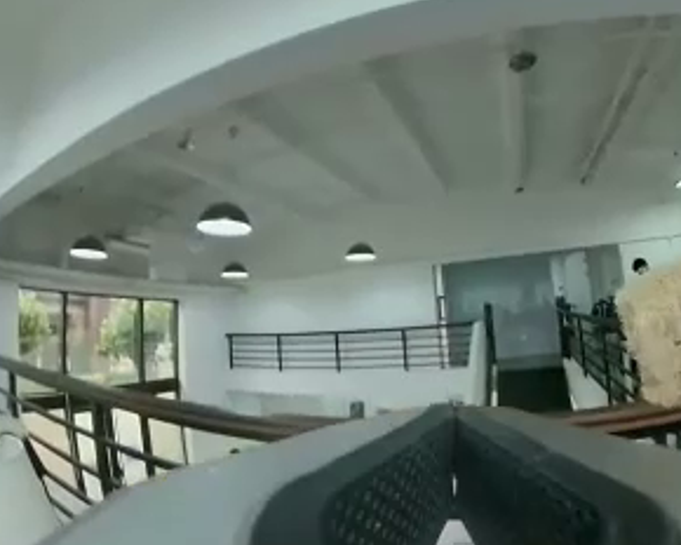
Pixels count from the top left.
Query: Which is further off, the point at (160, 113) or the point at (416, 226)?
Result: the point at (416, 226)
Query: Given the point at (576, 271) and the point at (271, 238), return the one farther from the camera.
Result: the point at (271, 238)
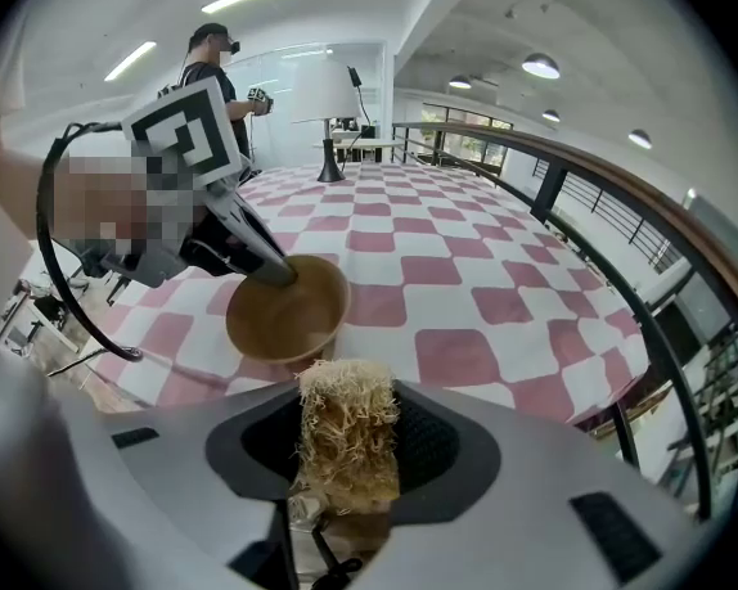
Query: Which is further off, the point at (450, 223) or the point at (259, 355)?
Result: the point at (450, 223)
Query: Given the point at (364, 252) and the point at (259, 342), return the one farther from the camera.
Result: the point at (364, 252)
